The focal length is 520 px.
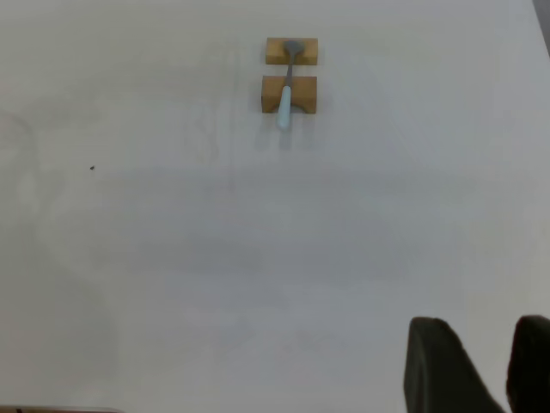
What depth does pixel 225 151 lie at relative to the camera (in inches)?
22.38

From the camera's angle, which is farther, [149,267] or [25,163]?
[25,163]

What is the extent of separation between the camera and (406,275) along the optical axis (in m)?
0.493

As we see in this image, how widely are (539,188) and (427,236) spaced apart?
132 mm

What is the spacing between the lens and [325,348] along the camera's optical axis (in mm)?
460

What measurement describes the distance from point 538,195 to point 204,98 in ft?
1.223

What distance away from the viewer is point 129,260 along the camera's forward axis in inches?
19.88

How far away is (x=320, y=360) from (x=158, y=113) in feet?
1.072

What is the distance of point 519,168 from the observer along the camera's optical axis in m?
0.550

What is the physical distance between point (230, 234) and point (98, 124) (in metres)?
0.207

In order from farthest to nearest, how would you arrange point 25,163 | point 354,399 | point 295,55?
point 295,55 > point 25,163 > point 354,399

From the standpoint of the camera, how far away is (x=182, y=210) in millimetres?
532

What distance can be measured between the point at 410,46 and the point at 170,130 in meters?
0.307

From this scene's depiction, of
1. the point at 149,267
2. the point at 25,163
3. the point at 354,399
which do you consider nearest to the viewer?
the point at 354,399

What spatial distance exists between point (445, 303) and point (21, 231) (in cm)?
41.3

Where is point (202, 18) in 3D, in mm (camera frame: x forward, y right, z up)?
(670, -87, 246)

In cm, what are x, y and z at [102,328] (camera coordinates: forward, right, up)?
(47.2, -15.1, -10.5)

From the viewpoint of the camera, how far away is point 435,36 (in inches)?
25.48

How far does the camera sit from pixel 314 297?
0.483 m

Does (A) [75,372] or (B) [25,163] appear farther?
(B) [25,163]

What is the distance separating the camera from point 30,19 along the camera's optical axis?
0.673 metres

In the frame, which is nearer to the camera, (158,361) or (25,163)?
(158,361)

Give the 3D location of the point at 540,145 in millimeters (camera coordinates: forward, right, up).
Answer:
(563, 289, 70)
